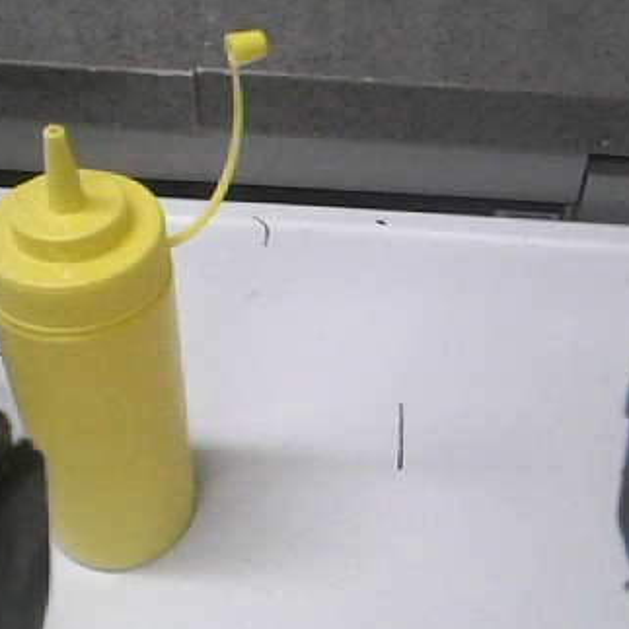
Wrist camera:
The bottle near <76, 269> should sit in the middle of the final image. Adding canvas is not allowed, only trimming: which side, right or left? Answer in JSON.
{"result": "right"}
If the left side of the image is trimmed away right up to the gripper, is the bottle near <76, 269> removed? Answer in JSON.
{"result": "yes"}
